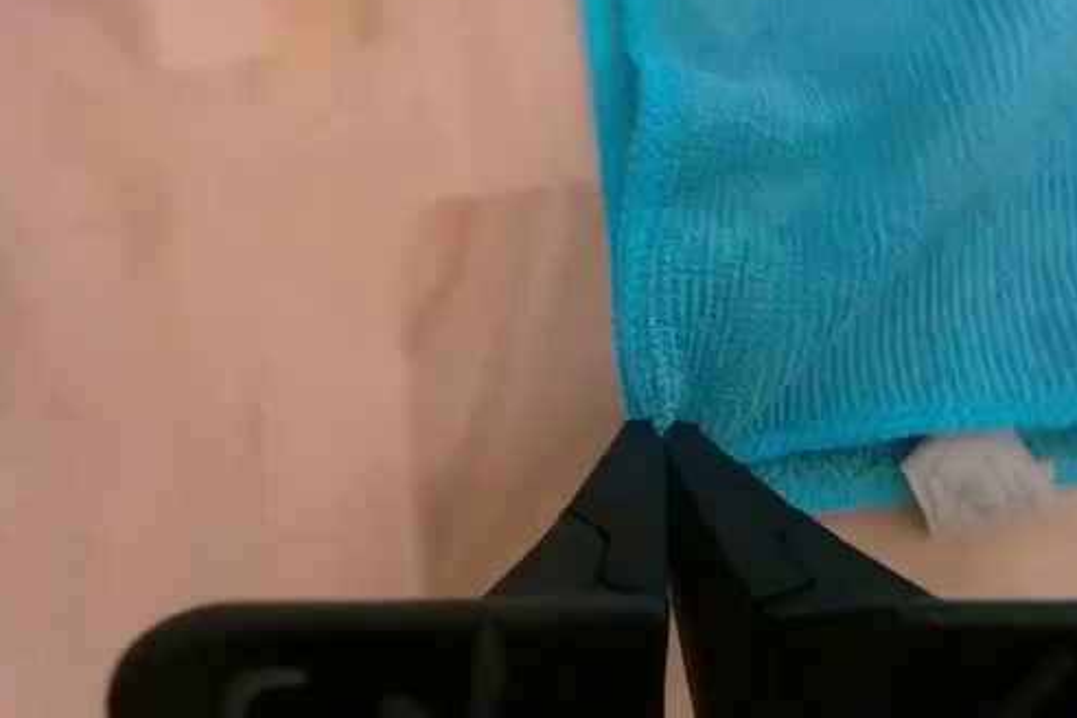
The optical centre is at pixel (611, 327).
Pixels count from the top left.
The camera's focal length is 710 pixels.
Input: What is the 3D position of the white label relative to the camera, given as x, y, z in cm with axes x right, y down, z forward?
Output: (6.0, 2.4, 11.4)
